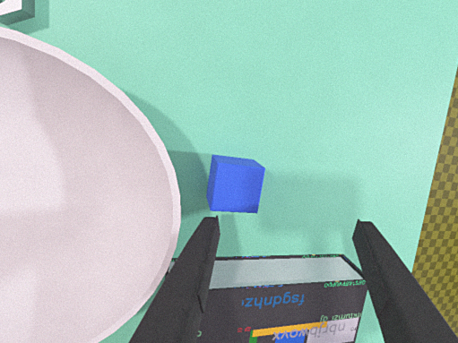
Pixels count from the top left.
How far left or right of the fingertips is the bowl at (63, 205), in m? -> left 0.106 meters
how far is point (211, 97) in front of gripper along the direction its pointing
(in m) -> 0.043 meters
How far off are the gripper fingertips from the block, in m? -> 0.033 meters
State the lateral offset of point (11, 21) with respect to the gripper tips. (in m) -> left 0.115 meters
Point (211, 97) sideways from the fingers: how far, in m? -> left 0.040 meters
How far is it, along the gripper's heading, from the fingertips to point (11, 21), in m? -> 0.028 meters
